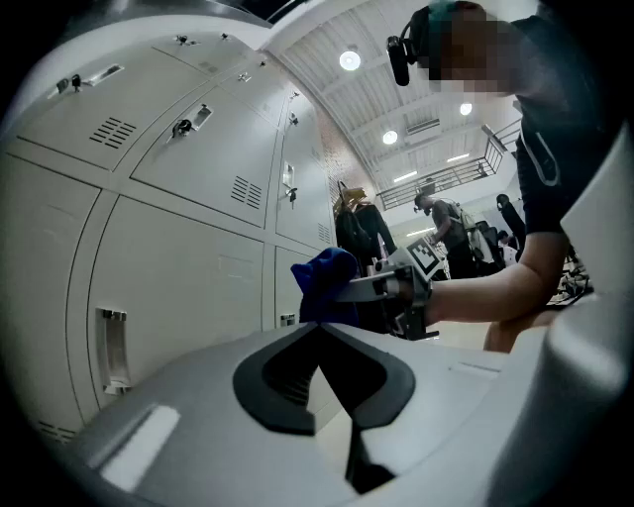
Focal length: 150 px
Question: For this image, determine the depth of the surface at (194, 148).
a: 12.8 cm
b: 20.3 cm
Answer: b: 20.3 cm

Question: For this image, determine the depth of the surface at (415, 315).
a: 18.4 cm
b: 26.2 cm
Answer: a: 18.4 cm

Question: For this image, determine the depth of the surface at (238, 250).
a: 24.7 cm
b: 161.6 cm
c: 46.2 cm
d: 86.4 cm
Answer: a: 24.7 cm

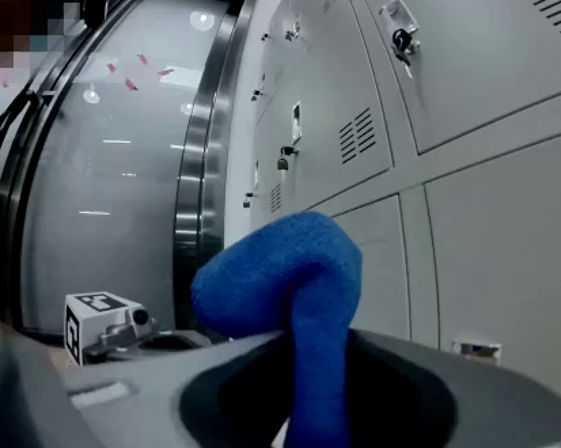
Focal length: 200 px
Question: For this image, determine the depth of the surface at (409, 296).
a: 5.7 cm
b: 8.2 cm
c: 11.9 cm
d: 17.2 cm
Answer: d: 17.2 cm

Question: For this image, determine the depth of the surface at (284, 185).
a: 88.8 cm
b: 25.7 cm
c: 13.8 cm
d: 47.8 cm
Answer: d: 47.8 cm

Question: For this image, determine the depth of the surface at (435, 64).
a: 48.4 cm
b: 8.2 cm
c: 14.8 cm
d: 26.8 cm
Answer: c: 14.8 cm

